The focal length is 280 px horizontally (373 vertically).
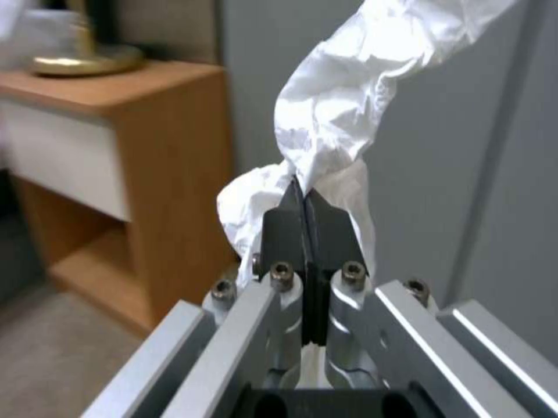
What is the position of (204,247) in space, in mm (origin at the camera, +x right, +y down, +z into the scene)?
(-184, 67, 698)

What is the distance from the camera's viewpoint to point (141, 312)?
2.125ft

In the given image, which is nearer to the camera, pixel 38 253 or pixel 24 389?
pixel 24 389

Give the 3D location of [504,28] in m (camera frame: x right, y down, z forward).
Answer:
(0.342, -0.209, 0.424)

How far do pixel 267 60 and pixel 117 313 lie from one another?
0.556m

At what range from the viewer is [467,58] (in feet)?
1.496

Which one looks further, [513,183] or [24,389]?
[24,389]

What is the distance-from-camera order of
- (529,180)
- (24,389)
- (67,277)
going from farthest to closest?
(67,277) → (24,389) → (529,180)

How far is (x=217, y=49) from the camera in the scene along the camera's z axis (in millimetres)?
670

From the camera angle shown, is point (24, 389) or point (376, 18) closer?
point (376, 18)

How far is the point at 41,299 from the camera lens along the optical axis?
76.0 centimetres

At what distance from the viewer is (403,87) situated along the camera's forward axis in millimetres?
513

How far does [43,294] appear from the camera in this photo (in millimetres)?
777

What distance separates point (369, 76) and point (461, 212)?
19.51 inches

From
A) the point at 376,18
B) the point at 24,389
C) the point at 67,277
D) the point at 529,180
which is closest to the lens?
the point at 376,18

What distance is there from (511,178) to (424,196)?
0.136 meters

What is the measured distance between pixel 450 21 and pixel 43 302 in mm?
981

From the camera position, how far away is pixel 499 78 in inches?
17.50

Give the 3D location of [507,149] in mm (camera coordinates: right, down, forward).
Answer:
(380, -78, 467)

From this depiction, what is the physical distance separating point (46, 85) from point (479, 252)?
847 mm

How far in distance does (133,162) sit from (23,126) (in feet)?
0.926

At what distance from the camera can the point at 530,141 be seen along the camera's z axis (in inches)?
17.67

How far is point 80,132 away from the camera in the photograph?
0.469 meters
